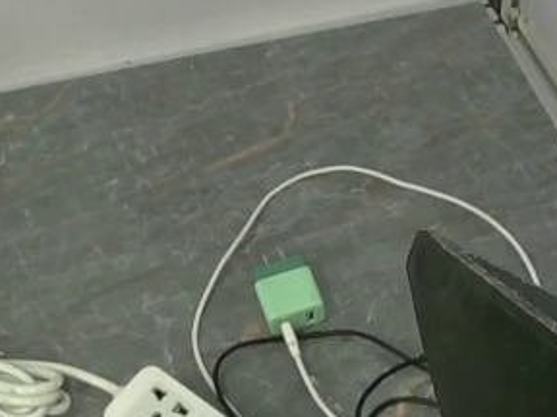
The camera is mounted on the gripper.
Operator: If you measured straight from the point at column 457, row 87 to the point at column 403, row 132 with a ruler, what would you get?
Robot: Roughly 73 millimeters
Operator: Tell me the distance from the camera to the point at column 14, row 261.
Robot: Roughly 608 millimeters
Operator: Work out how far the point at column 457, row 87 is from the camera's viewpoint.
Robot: Roughly 680 millimeters
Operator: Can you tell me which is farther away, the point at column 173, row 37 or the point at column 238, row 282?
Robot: The point at column 173, row 37
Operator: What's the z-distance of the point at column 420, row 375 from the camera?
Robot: Roughly 506 millimeters
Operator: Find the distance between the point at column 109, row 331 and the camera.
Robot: Roughly 555 millimeters
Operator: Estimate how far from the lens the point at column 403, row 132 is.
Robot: Roughly 652 millimeters
